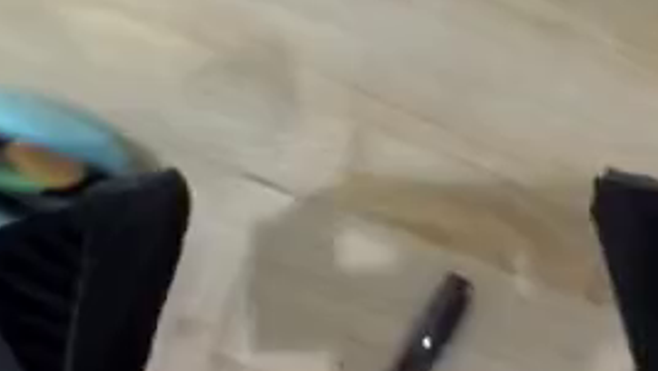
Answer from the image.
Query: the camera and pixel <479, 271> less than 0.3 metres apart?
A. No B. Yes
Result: A
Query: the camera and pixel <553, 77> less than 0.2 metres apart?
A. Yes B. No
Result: B
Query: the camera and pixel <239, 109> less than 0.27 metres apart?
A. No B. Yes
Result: A
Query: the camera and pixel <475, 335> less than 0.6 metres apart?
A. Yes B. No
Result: A
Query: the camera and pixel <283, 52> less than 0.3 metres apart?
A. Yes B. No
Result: B
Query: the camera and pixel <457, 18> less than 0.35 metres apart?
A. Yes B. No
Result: B
